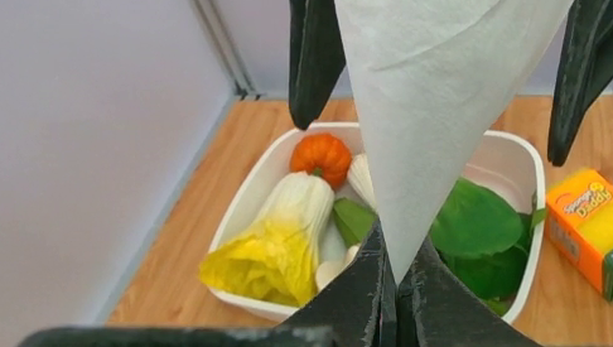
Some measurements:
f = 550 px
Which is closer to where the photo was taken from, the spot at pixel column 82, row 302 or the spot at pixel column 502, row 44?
Pretty sure it's the spot at pixel column 502, row 44.
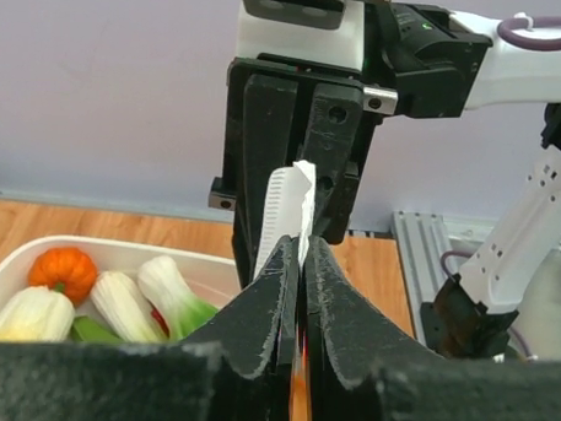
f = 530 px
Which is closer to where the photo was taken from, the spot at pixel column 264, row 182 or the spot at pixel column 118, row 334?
Pretty sure it's the spot at pixel column 264, row 182.
